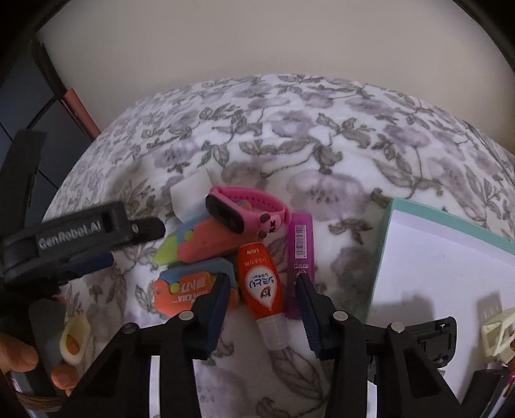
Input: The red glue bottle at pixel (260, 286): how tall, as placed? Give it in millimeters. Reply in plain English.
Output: The red glue bottle at pixel (260, 286) stands 19 millimeters high.
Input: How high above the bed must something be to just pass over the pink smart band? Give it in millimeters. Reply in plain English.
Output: Measured up from the bed, the highest point of the pink smart band is at 38 millimeters.
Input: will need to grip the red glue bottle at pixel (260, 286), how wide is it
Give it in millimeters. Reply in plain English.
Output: The real width of the red glue bottle at pixel (260, 286) is roughly 25 millimeters.
